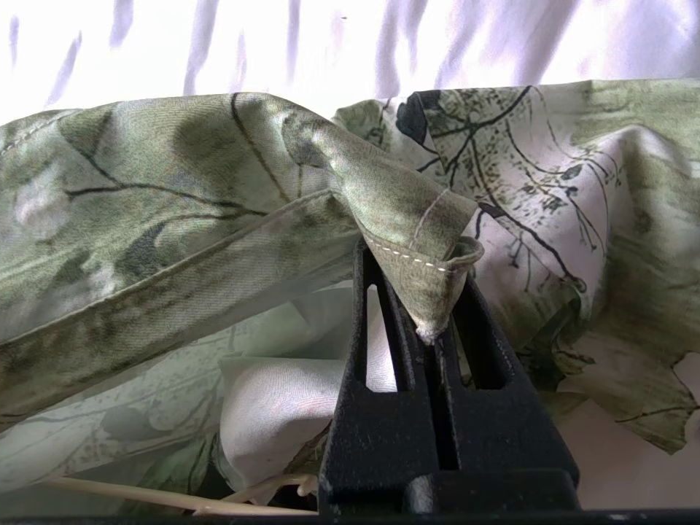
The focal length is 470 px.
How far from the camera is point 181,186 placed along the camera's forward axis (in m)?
0.135

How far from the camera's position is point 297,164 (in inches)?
5.12

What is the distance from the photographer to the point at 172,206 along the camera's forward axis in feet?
0.448

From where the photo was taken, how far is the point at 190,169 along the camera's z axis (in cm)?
13.4

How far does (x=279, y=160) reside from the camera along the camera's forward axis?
0.431ft

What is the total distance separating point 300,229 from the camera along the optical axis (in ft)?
0.444

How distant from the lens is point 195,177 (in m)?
0.134
